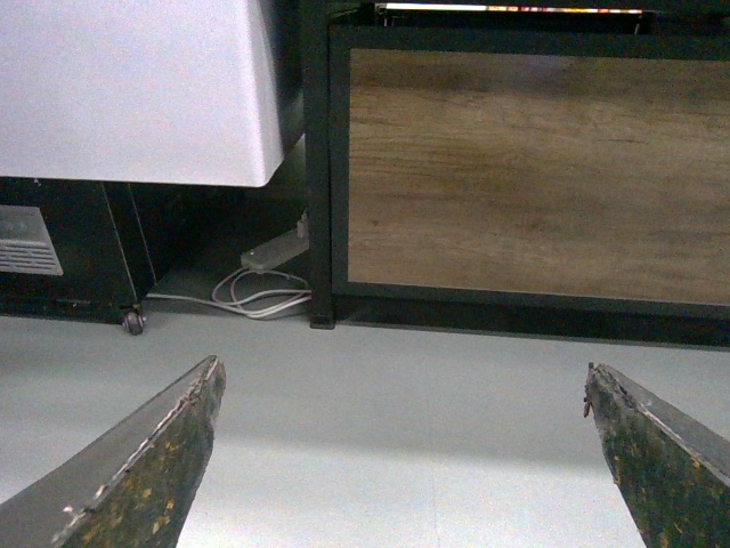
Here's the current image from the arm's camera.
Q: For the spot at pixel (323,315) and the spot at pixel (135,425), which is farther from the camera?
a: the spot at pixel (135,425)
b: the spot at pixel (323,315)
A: b: the spot at pixel (323,315)
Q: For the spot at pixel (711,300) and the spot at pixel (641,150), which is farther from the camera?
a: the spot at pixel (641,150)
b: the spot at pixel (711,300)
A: b: the spot at pixel (711,300)
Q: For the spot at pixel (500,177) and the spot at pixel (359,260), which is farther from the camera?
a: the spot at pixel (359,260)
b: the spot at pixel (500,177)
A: a: the spot at pixel (359,260)
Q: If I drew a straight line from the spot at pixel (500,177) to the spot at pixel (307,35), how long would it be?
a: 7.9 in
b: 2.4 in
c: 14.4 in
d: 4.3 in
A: c: 14.4 in
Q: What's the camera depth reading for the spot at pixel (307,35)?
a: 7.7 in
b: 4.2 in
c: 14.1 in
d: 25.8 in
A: d: 25.8 in
